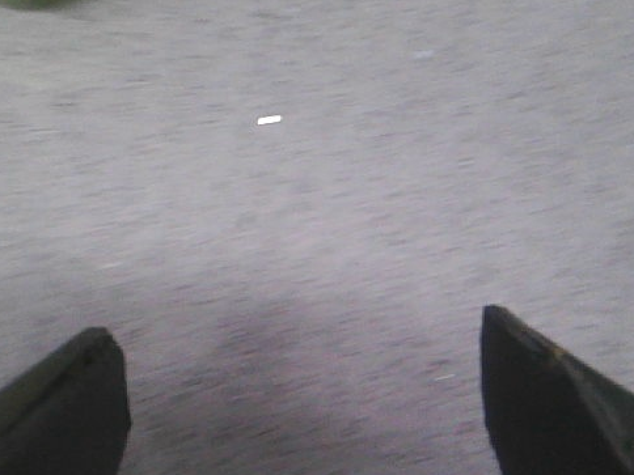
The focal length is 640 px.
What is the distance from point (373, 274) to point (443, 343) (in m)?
0.038

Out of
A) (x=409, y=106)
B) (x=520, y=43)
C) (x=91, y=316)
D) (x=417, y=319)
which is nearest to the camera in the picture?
(x=91, y=316)

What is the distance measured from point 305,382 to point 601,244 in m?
0.148

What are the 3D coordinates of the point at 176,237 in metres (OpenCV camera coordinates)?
(-0.054, 0.000, 0.247)

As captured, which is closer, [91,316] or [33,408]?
[33,408]

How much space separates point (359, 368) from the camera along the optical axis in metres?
0.245

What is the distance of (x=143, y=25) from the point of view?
0.913ft

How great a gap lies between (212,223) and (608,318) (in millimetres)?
170

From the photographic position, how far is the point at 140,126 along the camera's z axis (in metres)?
0.261

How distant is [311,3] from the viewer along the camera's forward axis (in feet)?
0.992

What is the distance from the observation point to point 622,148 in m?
0.310

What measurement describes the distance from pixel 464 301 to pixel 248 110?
0.121 meters

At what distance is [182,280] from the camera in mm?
242

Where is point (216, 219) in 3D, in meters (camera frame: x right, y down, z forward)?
(-0.040, -0.007, 0.254)

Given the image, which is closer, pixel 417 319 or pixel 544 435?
pixel 544 435

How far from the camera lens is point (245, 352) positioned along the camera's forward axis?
0.780 feet

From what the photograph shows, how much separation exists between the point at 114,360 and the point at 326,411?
0.141 m

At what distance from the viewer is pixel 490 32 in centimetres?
32.0

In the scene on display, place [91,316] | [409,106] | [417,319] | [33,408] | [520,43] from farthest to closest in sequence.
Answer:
1. [520,43]
2. [409,106]
3. [417,319]
4. [91,316]
5. [33,408]

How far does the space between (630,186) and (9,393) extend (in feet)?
0.948

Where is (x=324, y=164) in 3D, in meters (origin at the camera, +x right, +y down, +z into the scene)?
(0.003, -0.031, 0.273)

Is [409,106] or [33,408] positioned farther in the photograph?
[409,106]

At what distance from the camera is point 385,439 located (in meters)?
0.238
